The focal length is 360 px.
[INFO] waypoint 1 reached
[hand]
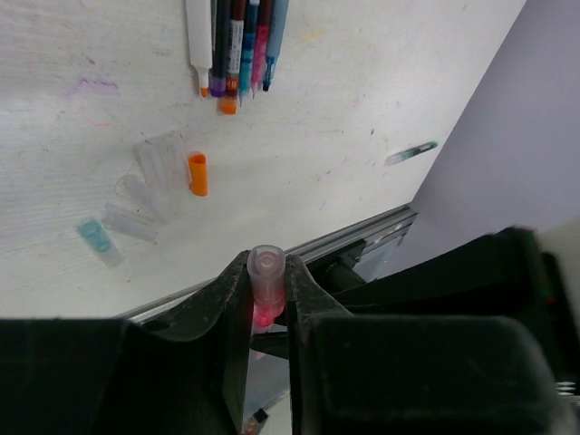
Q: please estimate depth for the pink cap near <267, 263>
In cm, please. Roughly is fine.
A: 12
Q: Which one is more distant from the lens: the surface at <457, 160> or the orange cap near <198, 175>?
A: surface at <457, 160>
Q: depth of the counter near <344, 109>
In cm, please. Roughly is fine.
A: 34
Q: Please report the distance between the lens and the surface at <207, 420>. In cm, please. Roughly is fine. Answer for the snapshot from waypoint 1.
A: 7
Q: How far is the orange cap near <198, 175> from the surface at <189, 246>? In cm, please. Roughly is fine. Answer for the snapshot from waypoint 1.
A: 8
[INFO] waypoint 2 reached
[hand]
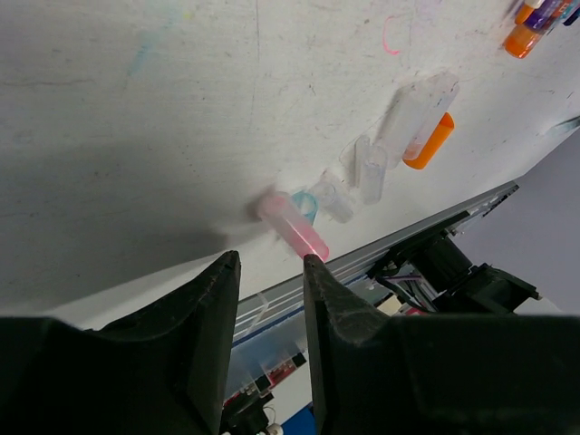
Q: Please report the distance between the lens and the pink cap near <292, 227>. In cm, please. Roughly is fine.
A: 14
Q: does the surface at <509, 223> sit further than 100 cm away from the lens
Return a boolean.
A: False
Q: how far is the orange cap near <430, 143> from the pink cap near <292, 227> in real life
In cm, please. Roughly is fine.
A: 9
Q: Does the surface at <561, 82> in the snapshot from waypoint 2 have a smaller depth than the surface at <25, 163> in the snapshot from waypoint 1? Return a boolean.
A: False
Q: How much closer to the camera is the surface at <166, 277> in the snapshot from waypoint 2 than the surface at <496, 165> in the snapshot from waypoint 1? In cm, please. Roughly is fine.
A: 47
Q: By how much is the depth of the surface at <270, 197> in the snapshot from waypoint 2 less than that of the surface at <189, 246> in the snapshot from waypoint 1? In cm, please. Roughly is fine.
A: 17
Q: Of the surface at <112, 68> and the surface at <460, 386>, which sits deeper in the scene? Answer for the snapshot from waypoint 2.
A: surface at <112, 68>
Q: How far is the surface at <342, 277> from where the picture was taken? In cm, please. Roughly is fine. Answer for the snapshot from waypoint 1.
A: 53
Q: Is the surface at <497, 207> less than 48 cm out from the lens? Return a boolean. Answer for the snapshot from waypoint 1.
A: False
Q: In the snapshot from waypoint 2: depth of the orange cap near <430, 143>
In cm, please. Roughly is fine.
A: 17
